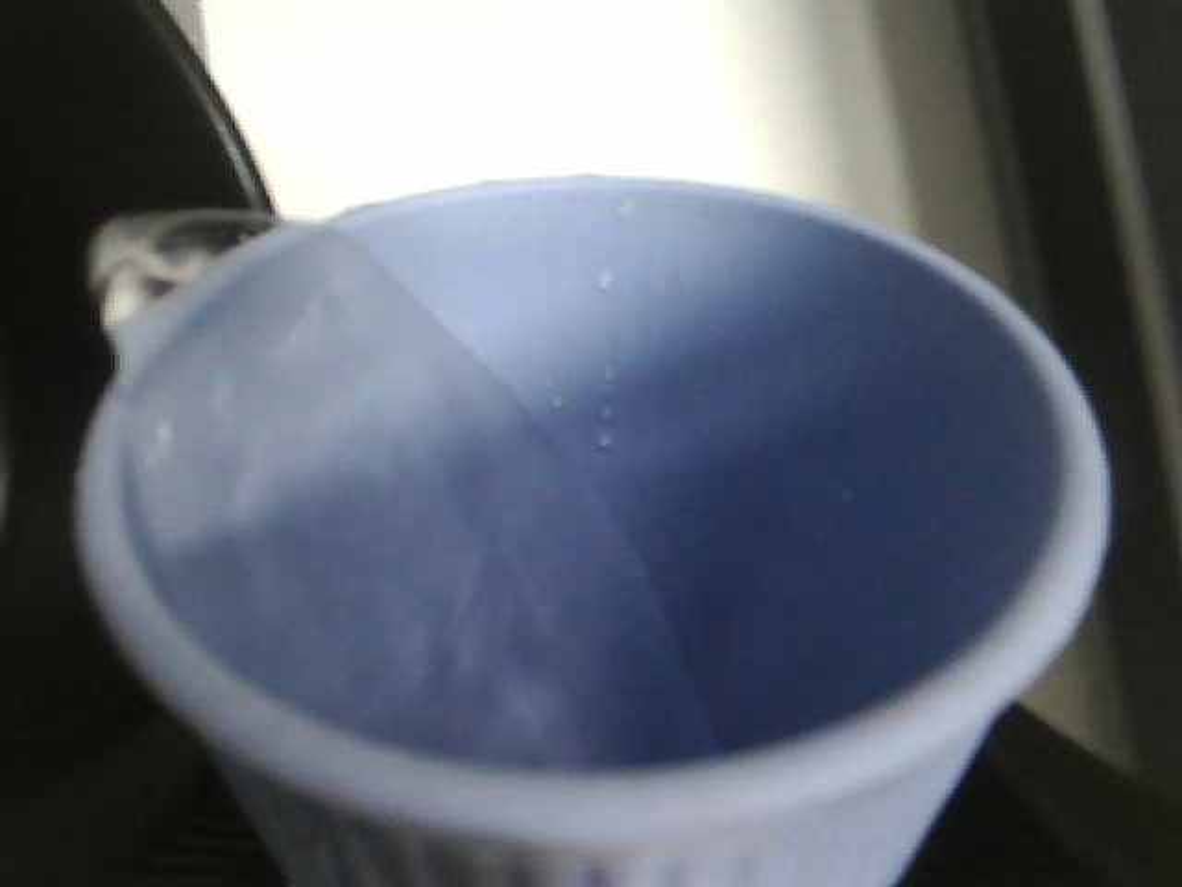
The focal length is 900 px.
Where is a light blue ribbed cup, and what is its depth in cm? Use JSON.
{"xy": [612, 553], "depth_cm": 13.1}
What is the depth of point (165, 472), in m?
0.080
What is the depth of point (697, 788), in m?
0.057
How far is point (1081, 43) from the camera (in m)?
0.251
